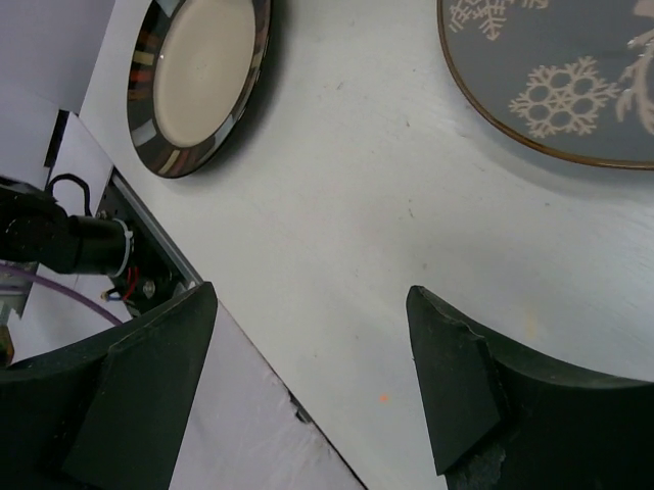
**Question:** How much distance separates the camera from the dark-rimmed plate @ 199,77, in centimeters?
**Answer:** 38.0 cm

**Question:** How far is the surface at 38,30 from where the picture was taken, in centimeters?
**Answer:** 54.2 cm

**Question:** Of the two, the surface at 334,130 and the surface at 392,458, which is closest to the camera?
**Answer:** The surface at 392,458

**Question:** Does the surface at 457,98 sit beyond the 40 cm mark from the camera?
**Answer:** Nope

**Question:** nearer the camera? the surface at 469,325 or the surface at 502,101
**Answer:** The surface at 469,325

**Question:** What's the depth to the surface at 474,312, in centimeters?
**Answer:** 21.5 cm

